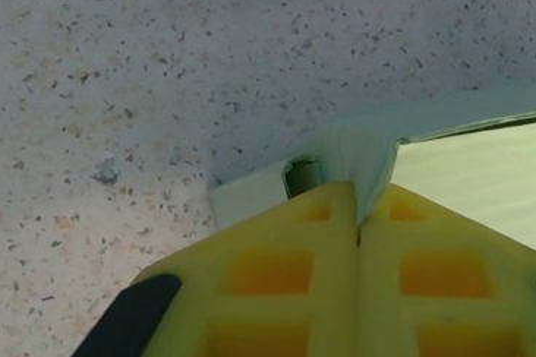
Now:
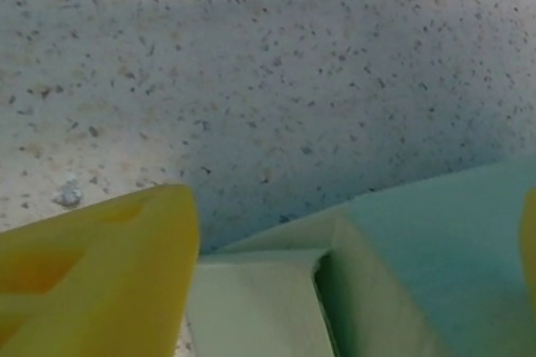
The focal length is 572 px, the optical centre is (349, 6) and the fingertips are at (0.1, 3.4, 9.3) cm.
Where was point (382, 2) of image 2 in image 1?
out of view
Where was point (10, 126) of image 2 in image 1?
[53, 109]
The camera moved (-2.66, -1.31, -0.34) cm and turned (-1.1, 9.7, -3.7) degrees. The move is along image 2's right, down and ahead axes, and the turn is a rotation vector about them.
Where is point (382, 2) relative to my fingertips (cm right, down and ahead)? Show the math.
Same point in image 1: out of view, so can't triangulate
Estimated depth ≈ 25.5 cm
Right of the camera = (x - centre x) · depth / focal length = (382 - 349) · 25.5 / 572 = 1.5 cm
Down from the camera = (y - centre y) · depth / focal length = (2 - 6) · 25.5 / 572 = -0.2 cm
From the fingertips = (right, down, depth) - fingertips = (1.5, -0.2, 25.5) - (0.1, 3.4, 9.3) = (1.4, -3.6, 16.2) cm
Between the fingers? no
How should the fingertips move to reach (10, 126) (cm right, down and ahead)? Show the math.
Same point in image 1: (53, 109)
Lens distortion: small
With the camera's turn undone = (53, 109) rotated by (1.1, -9.7, 3.7) degrees = (-88, 84)
Disparity in x = -88 - 10 = -98 px
Pixels from centre = -88 - 349 = -437 px
Depth = (focal length · move right - pixels from centre · move ahead) / disparity = (572 · (-2.66) - (-437) · (-0.34)) / (-98) = (-1521.52 - 148.58) / (-98) = -1670.1 / (-98) = 17.0 cm
Right of the camera = (x - centre x) · depth / focal length = (10 - 349) · 17.0 / 572 = -10.1 cm
Down from the camera = (y - centre y) · depth / focal length = (126 - 6) · 17.0 / 572 = 3.6 cm
From the fingertips = (right, down, depth) - fingertips = (-10.1, 3.6, 17.0) - (0.1, 3.4, 9.3) = (-10.2, 0.2, 7.7) cm
Between the fingers? no
